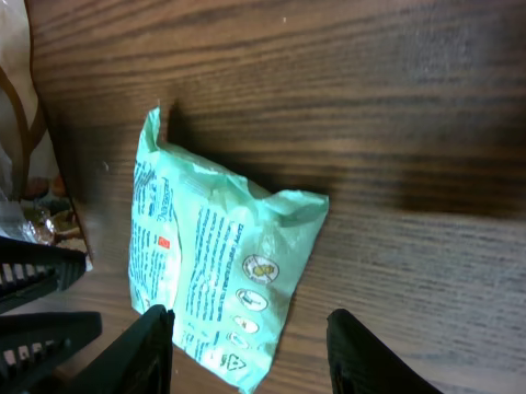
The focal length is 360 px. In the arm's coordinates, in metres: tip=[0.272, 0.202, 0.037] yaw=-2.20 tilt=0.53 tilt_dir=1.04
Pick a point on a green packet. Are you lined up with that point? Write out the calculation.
Green packet: pixel (224, 234)
Spot straight below the gripper: (306, 261)
Error right in the image ≈ -0.026 m
Error up in the image ≈ 0.007 m
Image right, in the arm's axes = (cos(yaw), sin(yaw)) = (cos(-2.20), sin(-2.20)) = (-0.589, -0.808)
Image up, in the arm's axes = (-sin(yaw), cos(yaw)) = (0.808, -0.589)
Move = error right × image right + error up × image up = -0.026 × (-0.589, -0.808) + 0.007 × (0.808, -0.589) = (0.021, 0.017) m
New position = tip + move = (0.272, 0.202) + (0.021, 0.017) = (0.293, 0.219) m
Distance to move = √(0.021² + 0.017²) = 0.027 m
Lined up (within 0.02 m)? 0.027 ≥ 0.02, so no
